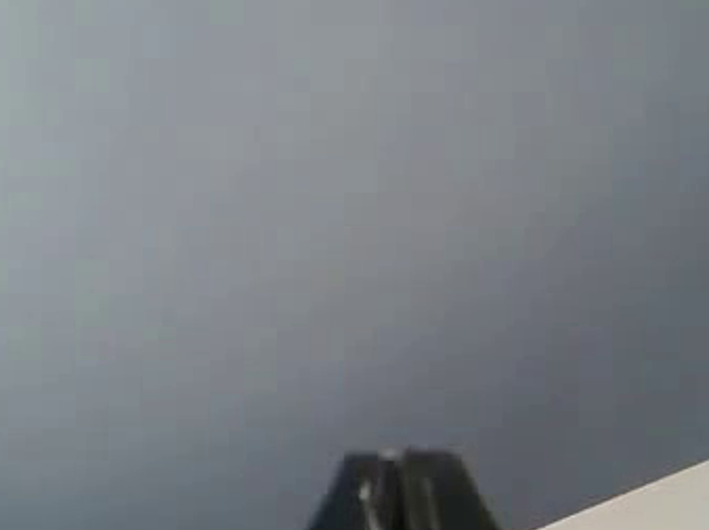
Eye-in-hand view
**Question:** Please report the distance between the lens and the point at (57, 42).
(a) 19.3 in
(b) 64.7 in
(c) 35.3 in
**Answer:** c

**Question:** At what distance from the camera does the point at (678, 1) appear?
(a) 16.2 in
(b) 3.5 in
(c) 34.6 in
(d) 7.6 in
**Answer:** c

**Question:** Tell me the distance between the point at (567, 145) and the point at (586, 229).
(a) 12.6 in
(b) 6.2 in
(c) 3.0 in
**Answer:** c

